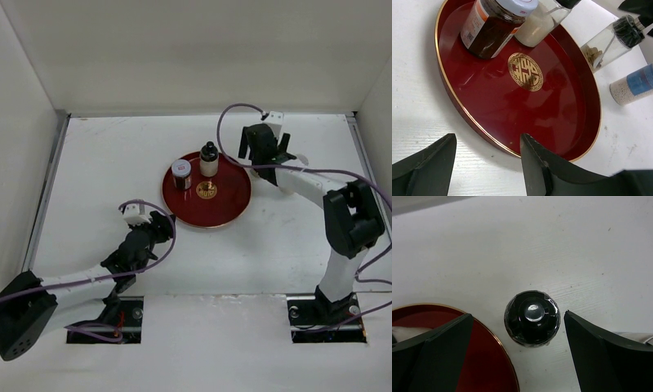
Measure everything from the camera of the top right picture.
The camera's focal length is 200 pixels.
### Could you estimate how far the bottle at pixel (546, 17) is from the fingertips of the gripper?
The bottle at pixel (546, 17) is 22.5 centimetres away.

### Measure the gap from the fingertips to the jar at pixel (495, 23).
Around 14.1 centimetres to the jar at pixel (495, 23).

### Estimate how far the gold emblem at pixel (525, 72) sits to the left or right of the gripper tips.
From here, 5.5 centimetres right.

